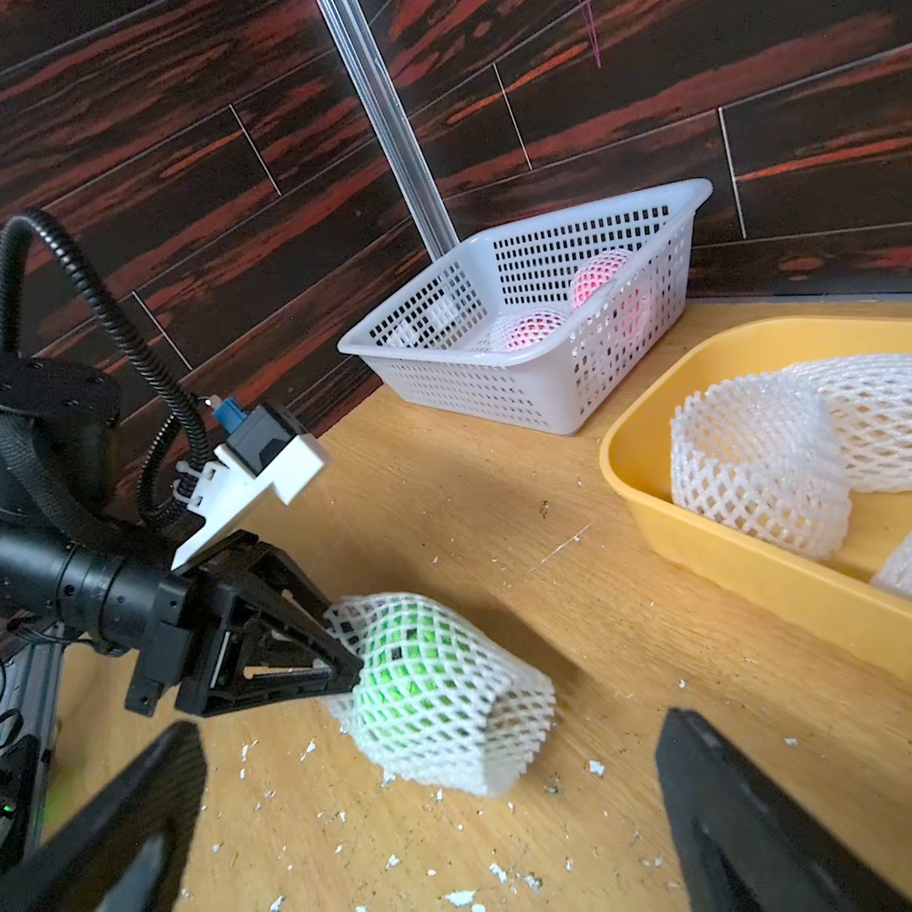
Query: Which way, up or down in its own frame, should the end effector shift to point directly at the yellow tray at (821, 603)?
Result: Shift down.
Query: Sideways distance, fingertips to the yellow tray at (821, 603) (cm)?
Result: Something like 16.2 cm to the right.
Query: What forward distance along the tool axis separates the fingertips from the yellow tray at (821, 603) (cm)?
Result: Still 10.0 cm.
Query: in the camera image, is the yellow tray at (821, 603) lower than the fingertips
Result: No.
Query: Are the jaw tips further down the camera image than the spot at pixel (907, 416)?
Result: Yes.
